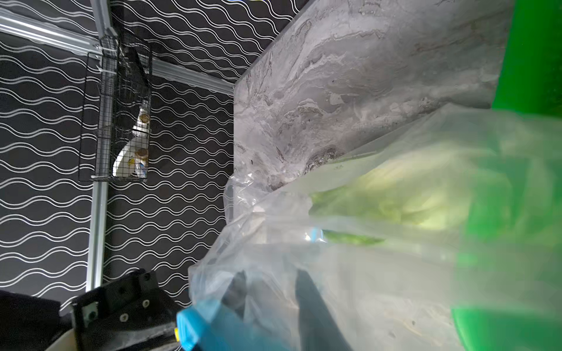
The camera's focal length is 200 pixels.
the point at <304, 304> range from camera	79mm
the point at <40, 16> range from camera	511mm
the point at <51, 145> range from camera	524mm
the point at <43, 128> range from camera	520mm
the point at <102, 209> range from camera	553mm
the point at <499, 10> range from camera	204mm
